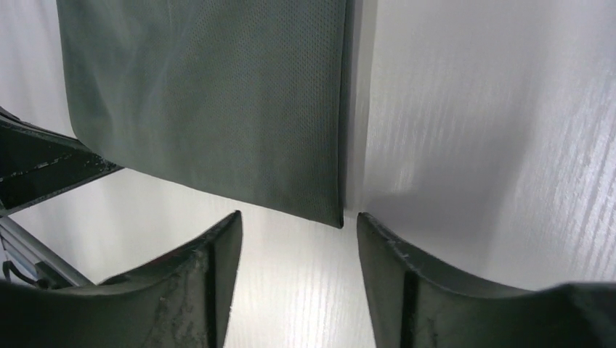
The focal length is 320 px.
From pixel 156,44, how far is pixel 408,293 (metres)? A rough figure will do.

I get 0.21 m.

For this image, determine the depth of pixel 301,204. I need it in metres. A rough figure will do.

0.17 m.

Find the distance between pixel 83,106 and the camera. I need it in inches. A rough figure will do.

About 10 in.

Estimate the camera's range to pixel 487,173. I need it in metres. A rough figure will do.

Its depth is about 0.12 m.

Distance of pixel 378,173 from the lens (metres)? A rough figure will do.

That's 0.14 m.

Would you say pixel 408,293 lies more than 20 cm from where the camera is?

No

